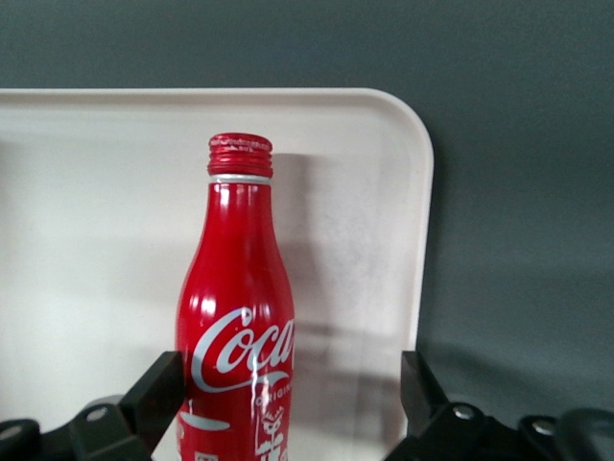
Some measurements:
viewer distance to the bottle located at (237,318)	0.138 m
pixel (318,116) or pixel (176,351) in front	pixel (176,351)
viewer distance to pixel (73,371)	0.226 m
